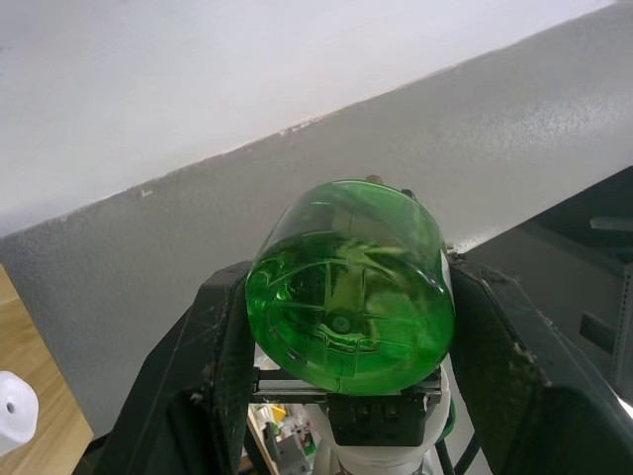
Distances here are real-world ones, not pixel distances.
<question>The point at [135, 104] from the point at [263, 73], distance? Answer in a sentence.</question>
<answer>The direct distance between the point at [135, 104] and the point at [263, 73] works out to 12.7 centimetres.</answer>
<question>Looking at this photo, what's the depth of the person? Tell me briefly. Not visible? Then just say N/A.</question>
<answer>N/A</answer>
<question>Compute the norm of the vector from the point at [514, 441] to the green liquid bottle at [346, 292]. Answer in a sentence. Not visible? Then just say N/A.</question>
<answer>The estimated distance from the green liquid bottle at [346, 292] to the point at [514, 441] is 3.7 centimetres.</answer>
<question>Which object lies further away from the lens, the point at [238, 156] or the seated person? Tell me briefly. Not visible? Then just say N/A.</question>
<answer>N/A</answer>
